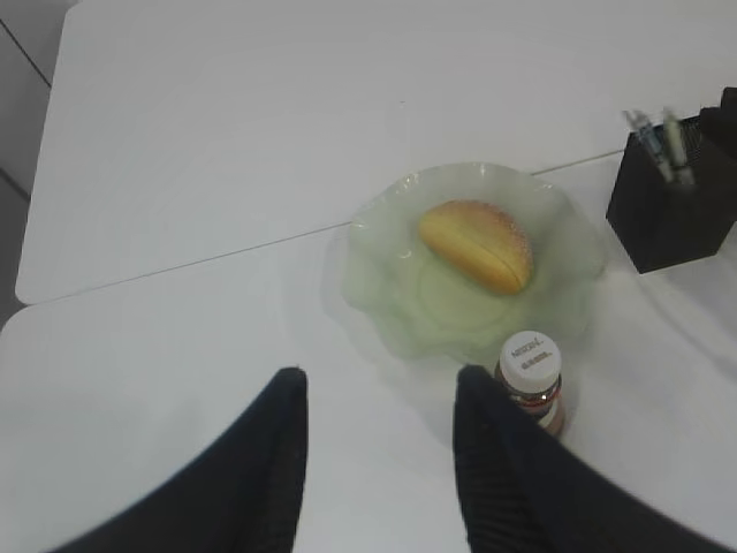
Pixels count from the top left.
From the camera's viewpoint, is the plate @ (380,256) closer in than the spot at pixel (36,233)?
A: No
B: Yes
B
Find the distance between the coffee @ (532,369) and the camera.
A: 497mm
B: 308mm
B
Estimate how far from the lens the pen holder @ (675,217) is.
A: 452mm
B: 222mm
A
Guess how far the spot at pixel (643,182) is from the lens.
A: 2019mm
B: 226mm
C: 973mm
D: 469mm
D
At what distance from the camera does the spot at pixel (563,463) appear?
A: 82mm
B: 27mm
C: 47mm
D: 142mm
A
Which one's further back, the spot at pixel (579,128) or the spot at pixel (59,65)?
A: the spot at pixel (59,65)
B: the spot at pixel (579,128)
A
